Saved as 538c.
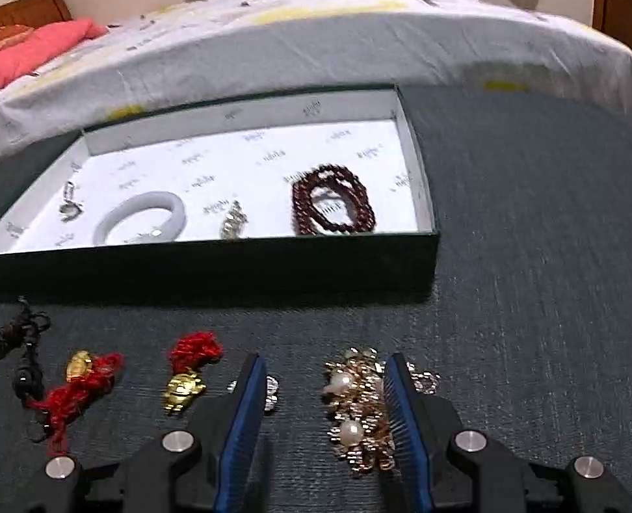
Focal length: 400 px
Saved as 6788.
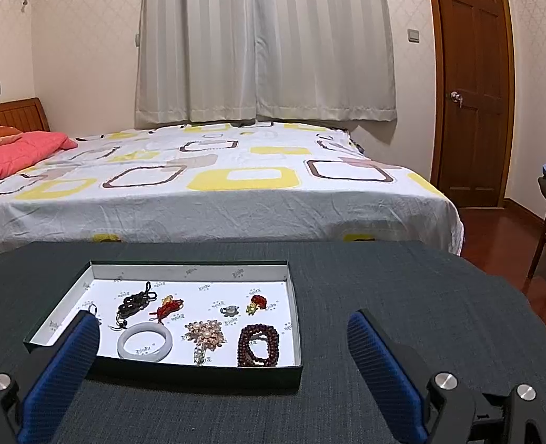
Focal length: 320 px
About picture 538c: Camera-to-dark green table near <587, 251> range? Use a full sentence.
The depth of the dark green table near <587, 251> is 19.5cm.
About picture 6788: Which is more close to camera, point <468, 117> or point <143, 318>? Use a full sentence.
Between point <143, 318> and point <468, 117>, the nearer to the camera turns out to be point <143, 318>.
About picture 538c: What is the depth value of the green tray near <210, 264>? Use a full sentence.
The camera sees the green tray near <210, 264> at a depth of 18.5cm.
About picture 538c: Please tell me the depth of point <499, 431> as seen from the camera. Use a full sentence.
Seen from the camera, point <499, 431> lies at a depth of 12.9cm.
